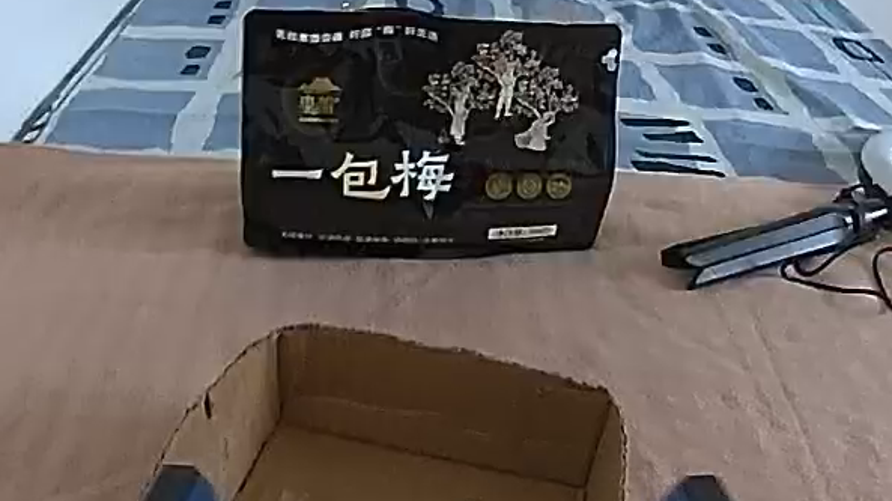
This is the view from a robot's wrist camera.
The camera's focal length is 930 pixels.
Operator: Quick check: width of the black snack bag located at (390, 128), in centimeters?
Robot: 14.8
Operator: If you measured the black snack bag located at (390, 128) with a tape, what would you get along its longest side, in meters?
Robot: 0.230
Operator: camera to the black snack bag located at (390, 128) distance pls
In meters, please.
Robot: 0.553
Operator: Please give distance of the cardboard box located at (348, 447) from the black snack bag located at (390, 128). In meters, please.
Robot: 0.206
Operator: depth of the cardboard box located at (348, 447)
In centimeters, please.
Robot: 43.4
